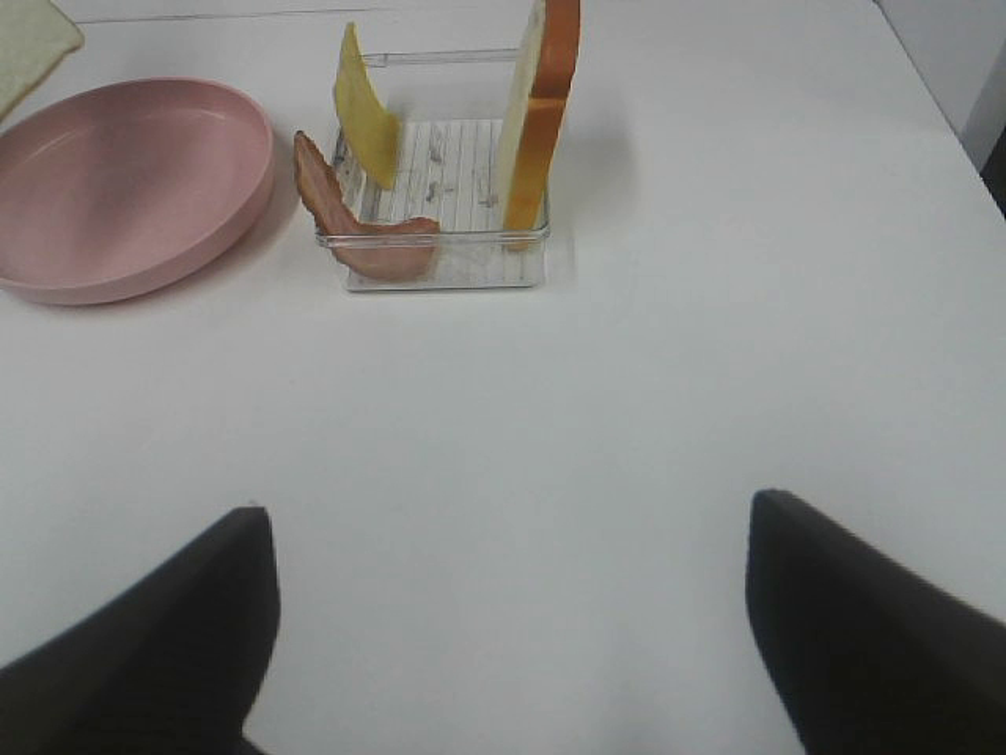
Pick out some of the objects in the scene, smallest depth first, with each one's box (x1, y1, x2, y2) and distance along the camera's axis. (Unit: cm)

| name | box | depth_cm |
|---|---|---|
| bread slice | [494, 0, 580, 230] | 40.8 |
| bread slice | [0, 0, 83, 120] | 43.8 |
| pink plate | [0, 79, 274, 305] | 53.9 |

